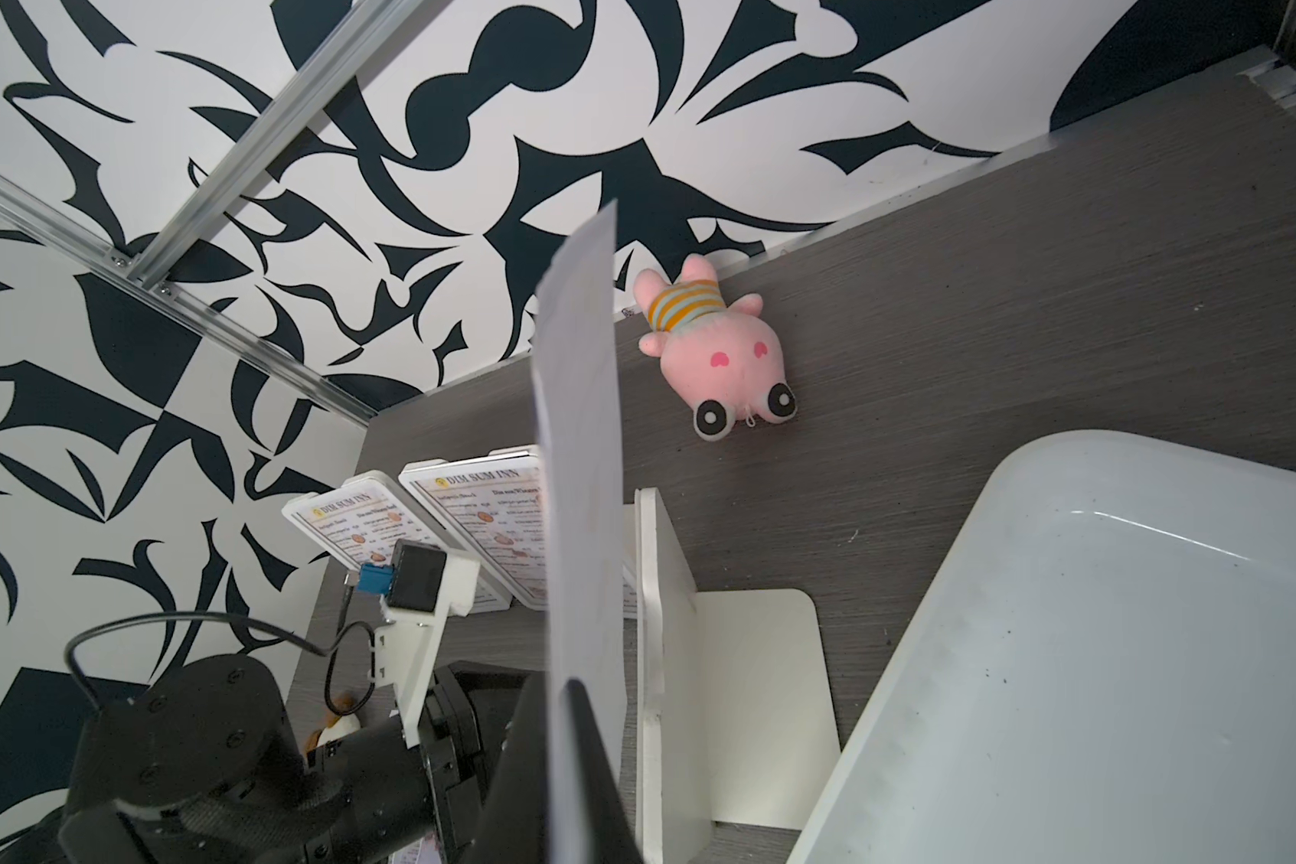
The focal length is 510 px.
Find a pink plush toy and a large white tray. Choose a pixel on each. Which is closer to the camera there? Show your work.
Pink plush toy: at (719, 352), depth ≈ 46.6 cm
Large white tray: at (1101, 705), depth ≈ 29.3 cm
Depths: 29.3 < 46.6
Closer: large white tray
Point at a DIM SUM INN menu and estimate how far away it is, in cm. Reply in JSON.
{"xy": [484, 495], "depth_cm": 41.5}
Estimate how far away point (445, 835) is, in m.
0.240
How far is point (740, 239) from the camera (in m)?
0.617
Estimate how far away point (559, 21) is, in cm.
46.3
